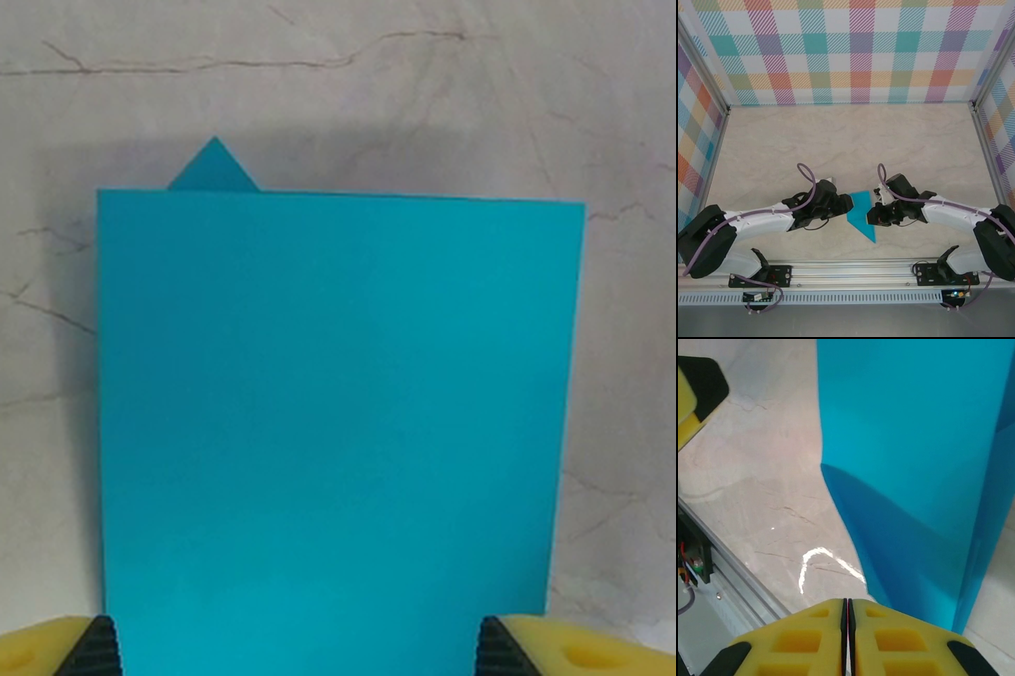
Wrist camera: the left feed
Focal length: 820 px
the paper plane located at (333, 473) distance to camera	14.7 cm.
